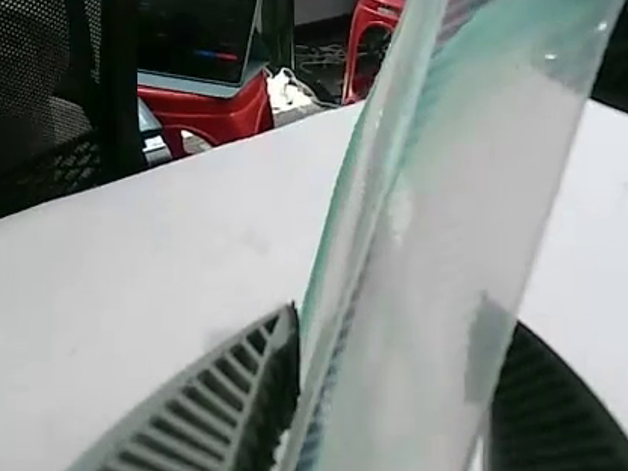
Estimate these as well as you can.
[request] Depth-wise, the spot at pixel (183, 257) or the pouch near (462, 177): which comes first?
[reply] pouch near (462, 177)
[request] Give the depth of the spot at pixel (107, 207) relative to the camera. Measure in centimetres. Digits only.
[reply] 49
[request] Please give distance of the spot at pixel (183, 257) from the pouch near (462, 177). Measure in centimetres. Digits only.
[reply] 36
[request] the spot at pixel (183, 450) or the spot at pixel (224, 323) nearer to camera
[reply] spot at pixel (183, 450)
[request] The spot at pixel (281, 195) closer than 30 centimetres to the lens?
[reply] No
